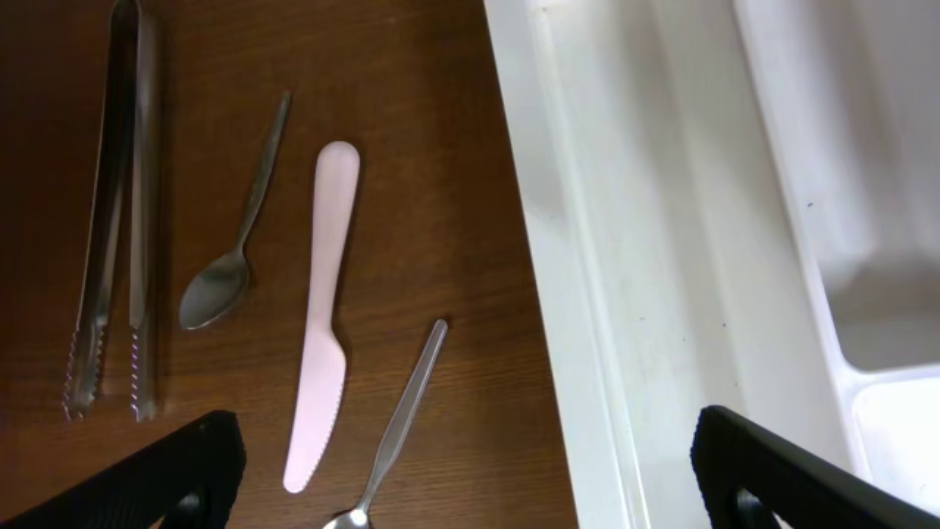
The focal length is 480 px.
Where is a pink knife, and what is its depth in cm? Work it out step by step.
Pixel: (338, 162)
Opposite edges: (308, 479), (343, 143)
Size in pixels = sqrt((343 - 308)^2 + (479 - 143)^2) = 338 px
True size: about 17.0 cm
Depth = focal length * true size / size in pixels = 480 * 17.0 / 338 = 24.1 cm
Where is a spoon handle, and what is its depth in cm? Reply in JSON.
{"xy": [269, 155], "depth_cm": 25.8}
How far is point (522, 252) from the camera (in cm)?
22.8
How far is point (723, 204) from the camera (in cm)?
21.3
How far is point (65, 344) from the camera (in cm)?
26.8
